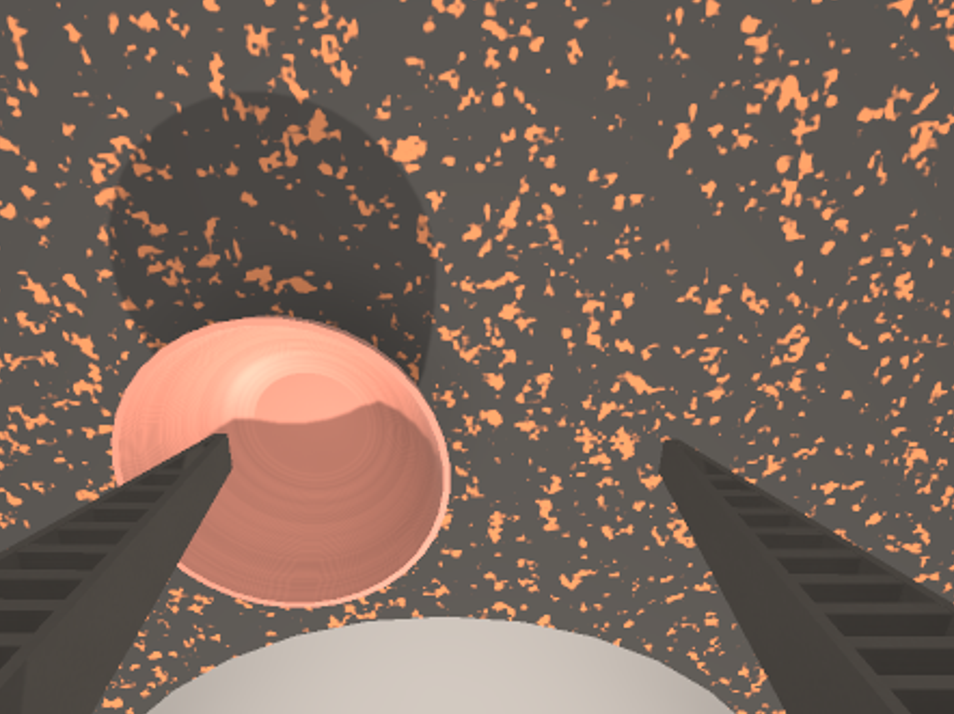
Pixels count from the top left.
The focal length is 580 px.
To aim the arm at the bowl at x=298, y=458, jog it 79 mm left and 92 mm down.
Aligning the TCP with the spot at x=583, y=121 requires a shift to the right.
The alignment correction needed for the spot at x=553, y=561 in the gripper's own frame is 58 mm right and 164 mm down.
